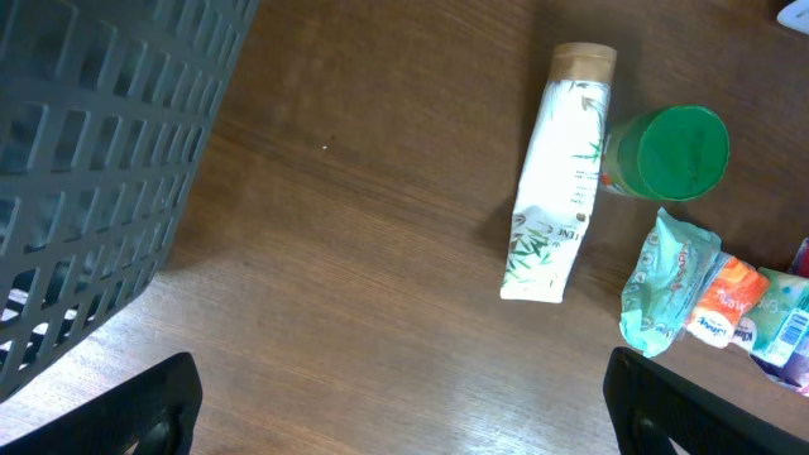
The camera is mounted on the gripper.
Q1. With an aperture of 10 cm, is the gripper too narrow for the lid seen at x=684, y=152?
A1. no

Q2. Seen from the wrist camera, is moving the grey basket seen at x=116, y=65 toward the lid a move to the right or to the left?
A2. right

Q3. To reach the grey basket seen at x=116, y=65, which vertical direction in the picture must the lid travel?
A3. up

Q4. In the wrist camera image, does the blue-green packet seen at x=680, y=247 need to be moved right or left to be at the grey basket seen at x=116, y=65?
A4. left

Q5. If a person carried the grey basket seen at x=116, y=65 to the lid, would they be moving it farther from the camera or closer to the camera?
A5. farther

Q6. With the grey basket seen at x=116, y=65 as the fixed target, is the blue-green packet moved down or up in the image?
A6. up

